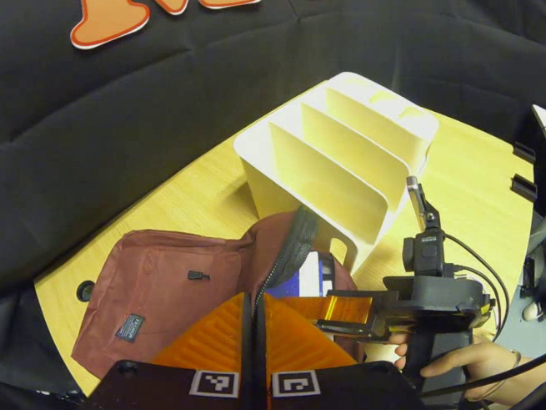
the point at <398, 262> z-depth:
16.3 inches
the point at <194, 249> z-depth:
15.2 inches
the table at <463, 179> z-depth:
19.9 inches
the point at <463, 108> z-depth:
39.4 inches
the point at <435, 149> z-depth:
22.5 inches
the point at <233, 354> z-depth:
3.4 inches
